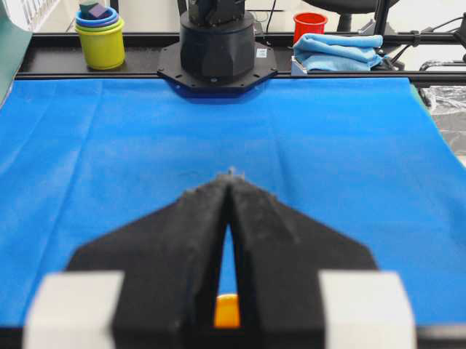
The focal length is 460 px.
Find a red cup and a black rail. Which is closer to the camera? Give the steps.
Red cup: pixel (310, 24), depth ≈ 93.3 cm
Black rail: pixel (87, 75), depth ≈ 84.6 cm
Depths: 84.6 < 93.3
Answer: black rail
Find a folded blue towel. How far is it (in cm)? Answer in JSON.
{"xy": [338, 51], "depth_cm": 87.5}
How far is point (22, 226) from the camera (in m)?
0.54
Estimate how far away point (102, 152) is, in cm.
65.7
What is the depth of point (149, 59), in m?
0.93
